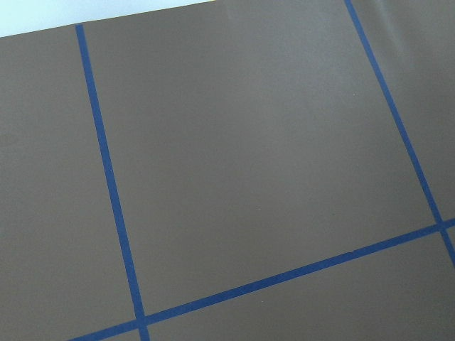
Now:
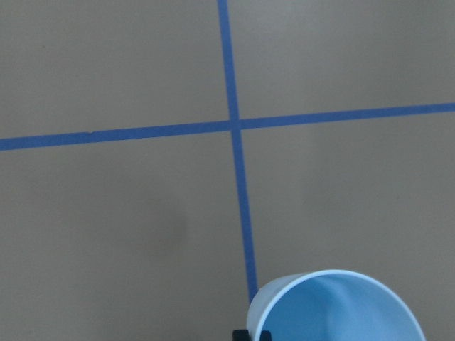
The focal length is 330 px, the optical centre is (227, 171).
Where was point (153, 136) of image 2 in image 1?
[391, 245]
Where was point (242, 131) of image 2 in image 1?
[447, 229]
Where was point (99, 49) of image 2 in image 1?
[342, 193]
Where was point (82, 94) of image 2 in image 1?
[340, 226]
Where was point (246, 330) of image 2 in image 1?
out of view
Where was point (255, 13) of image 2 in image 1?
[431, 144]
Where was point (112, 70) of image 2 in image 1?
[353, 205]
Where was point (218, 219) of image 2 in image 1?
[450, 299]
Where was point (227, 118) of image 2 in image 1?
[434, 222]
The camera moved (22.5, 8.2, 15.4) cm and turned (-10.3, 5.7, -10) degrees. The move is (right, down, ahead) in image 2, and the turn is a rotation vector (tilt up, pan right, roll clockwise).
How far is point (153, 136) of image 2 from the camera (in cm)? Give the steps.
Same point in image 1: (391, 245)
Lens distortion: small
Without the rotation = (391, 245) rotated by (10.3, -5.7, 10) degrees = (339, 206)
Disparity in x = 339 - 153 = 186 px
Pixels from centre = 339 - 227 = 112 px
Depth = (focal length * move right - pixels from centre * move ahead) / disparity = (330 * 22.5 - 112 * 15.4) / 186 = (7425 - 1724.8) / 186 = 5700.2 / 186 = 30.6 cm
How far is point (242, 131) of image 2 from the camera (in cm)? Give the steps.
Same point in image 1: (447, 229)
Lens distortion: small
Without the rotation = (447, 229) rotated by (10.3, -5.7, 10) degrees = (391, 199)
Disparity in x = 391 - 242 = 149 px
Pixels from centre = 391 - 227 = 164 px
Depth = (focal length * move right - pixels from centre * move ahead) / disparity = (330 * 22.5 - 164 * 15.4) / 149 = (7425 - 2525.6) / 149 = 4899.4 / 149 = 32.9 cm
